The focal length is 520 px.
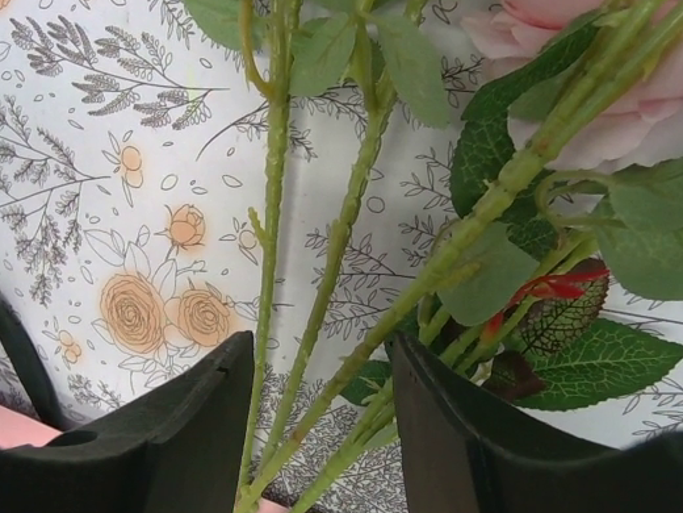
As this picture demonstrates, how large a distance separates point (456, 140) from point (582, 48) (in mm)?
62

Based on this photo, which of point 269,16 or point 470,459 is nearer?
point 470,459

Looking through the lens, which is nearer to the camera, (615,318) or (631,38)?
(631,38)

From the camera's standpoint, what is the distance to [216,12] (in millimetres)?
167

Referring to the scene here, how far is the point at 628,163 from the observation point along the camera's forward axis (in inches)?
4.29

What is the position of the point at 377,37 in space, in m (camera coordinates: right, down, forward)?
(0.010, -0.061, 0.146)

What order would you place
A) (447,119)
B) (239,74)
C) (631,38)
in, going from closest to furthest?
(631,38) < (447,119) < (239,74)

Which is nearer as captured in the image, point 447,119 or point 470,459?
point 470,459

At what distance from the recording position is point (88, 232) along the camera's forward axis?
236mm

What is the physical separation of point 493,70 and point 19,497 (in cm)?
12.7

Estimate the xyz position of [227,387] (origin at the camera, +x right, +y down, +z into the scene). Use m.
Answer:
(-0.024, 0.028, 0.108)

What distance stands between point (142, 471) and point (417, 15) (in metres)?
0.124

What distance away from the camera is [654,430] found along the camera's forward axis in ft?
0.537

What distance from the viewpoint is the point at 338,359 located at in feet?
0.659

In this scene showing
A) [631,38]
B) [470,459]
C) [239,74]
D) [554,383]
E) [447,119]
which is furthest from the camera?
[239,74]

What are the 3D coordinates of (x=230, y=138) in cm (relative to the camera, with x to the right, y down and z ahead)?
(-4.2, -4.5, 19.7)

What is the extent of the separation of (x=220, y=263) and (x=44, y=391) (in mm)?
143

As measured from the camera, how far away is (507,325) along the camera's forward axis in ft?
0.508

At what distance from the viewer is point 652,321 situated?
0.516 feet

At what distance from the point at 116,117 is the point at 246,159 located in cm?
6.5

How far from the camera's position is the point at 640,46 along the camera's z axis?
100 mm

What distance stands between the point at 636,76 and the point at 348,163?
9.7 centimetres

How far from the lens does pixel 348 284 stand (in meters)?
0.192
